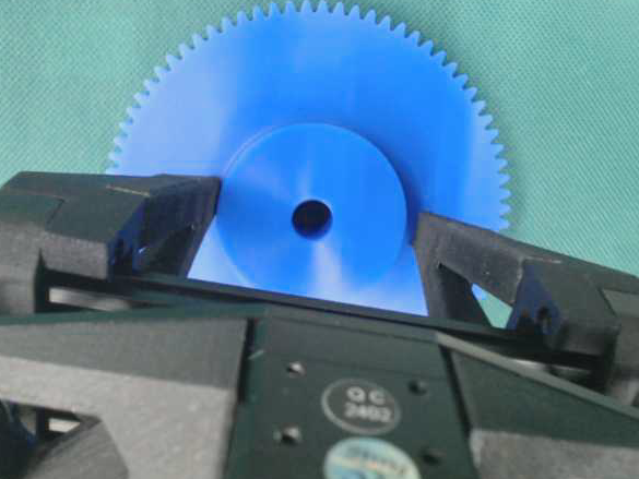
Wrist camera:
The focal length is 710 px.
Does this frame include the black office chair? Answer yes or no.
No
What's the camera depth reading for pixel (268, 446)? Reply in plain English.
Pixel (268, 446) sits about 79 millimetres away.
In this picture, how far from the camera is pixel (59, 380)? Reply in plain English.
Roughly 90 millimetres.
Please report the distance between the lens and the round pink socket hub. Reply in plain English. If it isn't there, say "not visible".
not visible
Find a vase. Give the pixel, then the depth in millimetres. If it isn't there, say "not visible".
not visible
